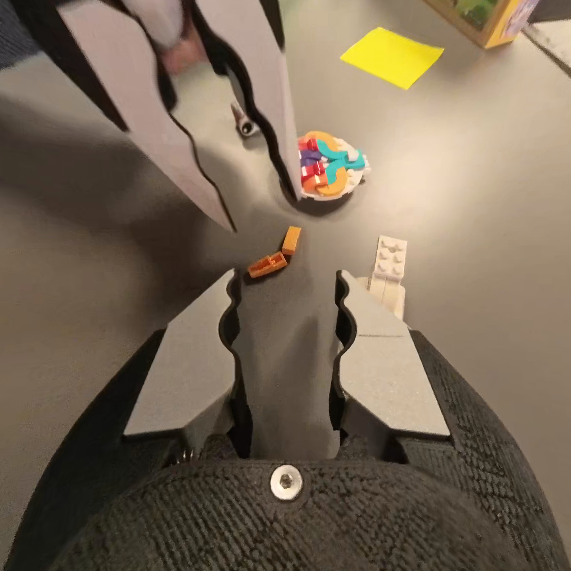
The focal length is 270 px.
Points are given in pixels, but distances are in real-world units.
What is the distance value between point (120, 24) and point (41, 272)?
14.4 centimetres

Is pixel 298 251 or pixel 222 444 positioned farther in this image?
pixel 298 251

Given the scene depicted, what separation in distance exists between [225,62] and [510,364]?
221 mm

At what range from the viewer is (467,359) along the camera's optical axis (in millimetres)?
153

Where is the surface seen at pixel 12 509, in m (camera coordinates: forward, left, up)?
(0.119, 0.125, -0.103)

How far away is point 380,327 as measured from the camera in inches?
3.65

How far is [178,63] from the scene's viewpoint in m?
0.16

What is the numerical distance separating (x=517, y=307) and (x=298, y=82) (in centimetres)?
26.4

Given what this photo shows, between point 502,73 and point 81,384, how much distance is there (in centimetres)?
44.1

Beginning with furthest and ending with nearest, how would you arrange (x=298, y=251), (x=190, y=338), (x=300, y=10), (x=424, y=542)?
(x=300, y=10), (x=298, y=251), (x=190, y=338), (x=424, y=542)

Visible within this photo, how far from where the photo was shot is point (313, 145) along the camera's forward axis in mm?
200

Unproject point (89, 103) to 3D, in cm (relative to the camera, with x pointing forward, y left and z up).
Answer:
(24.3, 17.1, 15.6)

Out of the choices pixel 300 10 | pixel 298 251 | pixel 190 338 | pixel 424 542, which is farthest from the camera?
pixel 300 10

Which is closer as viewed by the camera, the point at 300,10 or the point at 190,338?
the point at 190,338

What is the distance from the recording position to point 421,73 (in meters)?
0.27

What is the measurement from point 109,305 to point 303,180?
0.491 feet

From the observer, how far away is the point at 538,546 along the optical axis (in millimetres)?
43

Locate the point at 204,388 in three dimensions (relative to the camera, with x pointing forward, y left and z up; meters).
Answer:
(0.072, 0.022, -0.028)

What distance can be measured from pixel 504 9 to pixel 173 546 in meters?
0.44

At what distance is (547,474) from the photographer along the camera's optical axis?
0.421 ft

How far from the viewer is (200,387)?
7.2 cm

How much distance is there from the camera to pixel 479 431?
0.197 feet

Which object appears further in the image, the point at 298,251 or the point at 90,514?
the point at 298,251
